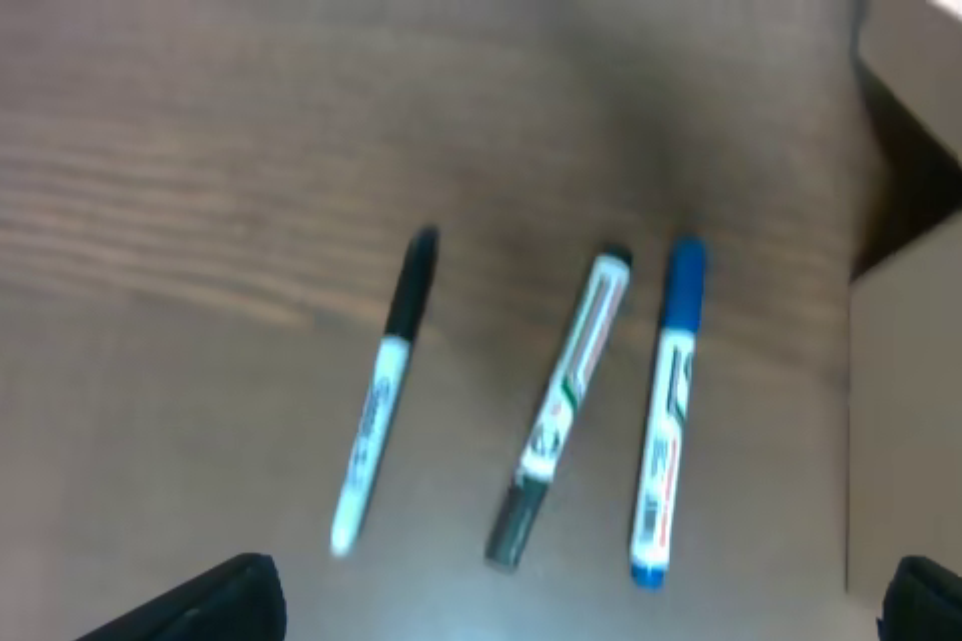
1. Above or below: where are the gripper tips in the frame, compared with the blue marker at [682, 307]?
below
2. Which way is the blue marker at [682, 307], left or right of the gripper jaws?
right
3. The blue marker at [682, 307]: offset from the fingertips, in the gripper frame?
4.4 cm to the right, 2.7 cm down and 18.3 cm forward
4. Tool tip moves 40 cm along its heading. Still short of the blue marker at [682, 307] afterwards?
nope
